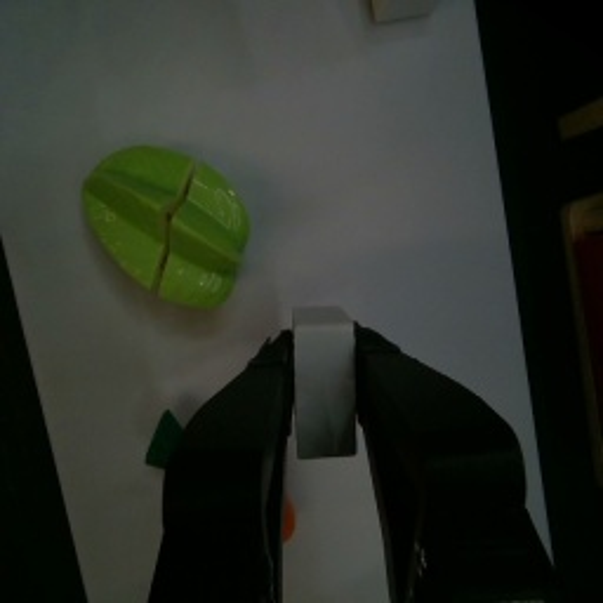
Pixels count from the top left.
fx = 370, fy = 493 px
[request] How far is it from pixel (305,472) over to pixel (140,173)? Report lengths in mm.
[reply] approximately 187 millimetres
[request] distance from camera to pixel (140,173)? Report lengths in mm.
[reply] approximately 222 millimetres
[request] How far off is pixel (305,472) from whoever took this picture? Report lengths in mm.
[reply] approximately 268 millimetres
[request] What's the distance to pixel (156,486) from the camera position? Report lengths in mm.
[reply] approximately 251 millimetres
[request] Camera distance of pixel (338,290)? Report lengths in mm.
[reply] approximately 270 millimetres
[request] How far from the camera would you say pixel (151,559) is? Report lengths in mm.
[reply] approximately 251 millimetres
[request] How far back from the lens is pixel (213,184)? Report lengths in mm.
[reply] approximately 226 millimetres
